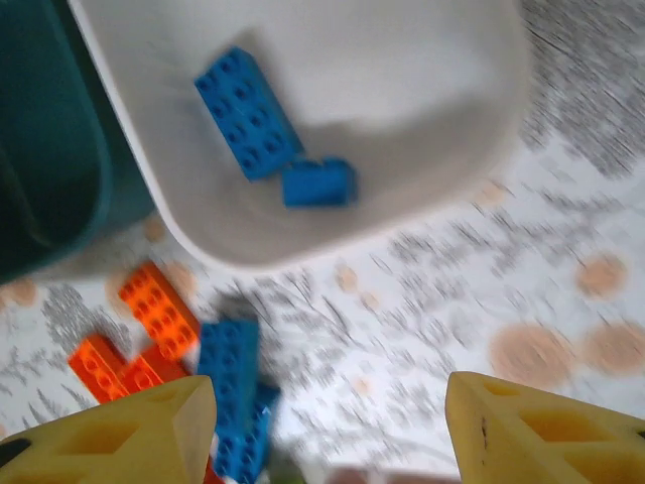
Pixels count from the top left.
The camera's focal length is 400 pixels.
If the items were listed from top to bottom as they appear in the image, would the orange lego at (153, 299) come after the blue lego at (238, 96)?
Yes.
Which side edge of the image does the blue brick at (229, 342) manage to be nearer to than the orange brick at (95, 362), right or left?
Right.
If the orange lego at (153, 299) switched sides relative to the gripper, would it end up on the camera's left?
No.
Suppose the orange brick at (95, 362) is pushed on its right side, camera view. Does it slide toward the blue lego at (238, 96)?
No.
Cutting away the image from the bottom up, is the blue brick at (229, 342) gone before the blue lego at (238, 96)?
Yes.
